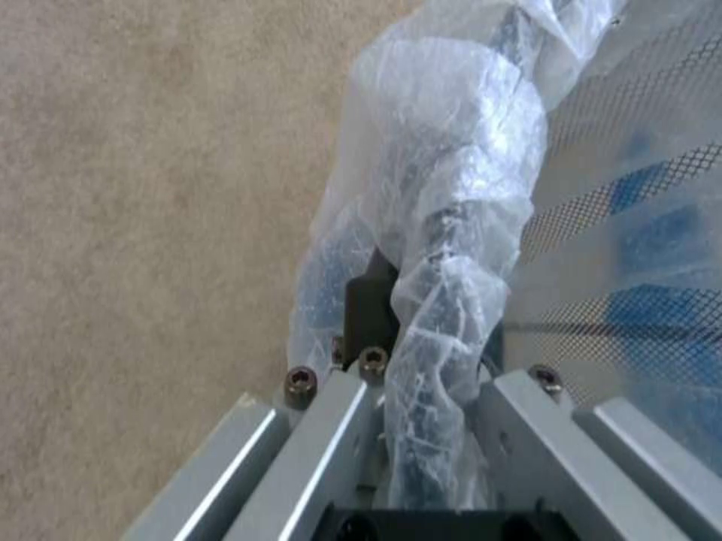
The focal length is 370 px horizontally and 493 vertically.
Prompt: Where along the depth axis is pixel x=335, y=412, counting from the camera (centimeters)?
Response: Roughly 8.3 centimetres.

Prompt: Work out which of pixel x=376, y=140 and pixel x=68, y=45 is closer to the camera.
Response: Pixel x=376, y=140.

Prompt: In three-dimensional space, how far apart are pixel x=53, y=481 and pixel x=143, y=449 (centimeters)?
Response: Roughly 7.8 centimetres.

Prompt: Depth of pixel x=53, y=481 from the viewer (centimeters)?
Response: Roughly 34.3 centimetres.

